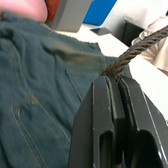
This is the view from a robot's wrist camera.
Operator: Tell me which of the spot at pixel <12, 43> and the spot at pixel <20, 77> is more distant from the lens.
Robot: The spot at pixel <12, 43>.
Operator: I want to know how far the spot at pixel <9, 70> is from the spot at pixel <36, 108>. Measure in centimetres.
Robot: ~8.5 cm.
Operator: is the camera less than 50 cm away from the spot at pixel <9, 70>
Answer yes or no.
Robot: Yes.
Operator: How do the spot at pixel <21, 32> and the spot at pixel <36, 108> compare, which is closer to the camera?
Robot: The spot at pixel <36, 108>.
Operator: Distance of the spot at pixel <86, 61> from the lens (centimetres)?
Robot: ~39.2 cm.
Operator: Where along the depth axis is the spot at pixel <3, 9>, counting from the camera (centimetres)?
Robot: ~41.7 cm.
